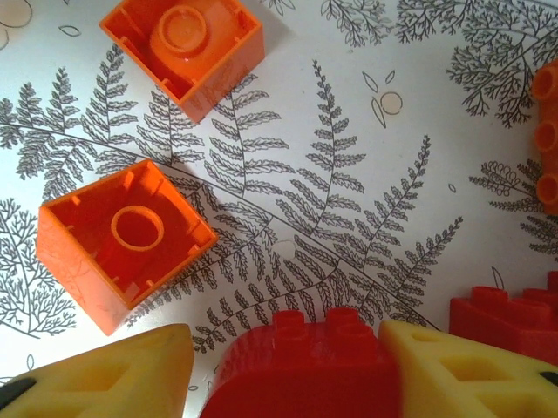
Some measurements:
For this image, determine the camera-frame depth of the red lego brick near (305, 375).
0.074m
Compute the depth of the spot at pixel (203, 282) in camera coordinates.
0.108m
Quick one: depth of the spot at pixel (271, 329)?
0.101m
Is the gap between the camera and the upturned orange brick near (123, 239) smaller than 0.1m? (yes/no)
yes
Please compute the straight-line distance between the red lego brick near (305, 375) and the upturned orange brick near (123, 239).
0.055m
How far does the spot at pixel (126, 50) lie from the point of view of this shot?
0.090m
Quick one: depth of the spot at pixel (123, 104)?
0.109m
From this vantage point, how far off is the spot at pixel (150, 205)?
0.095m
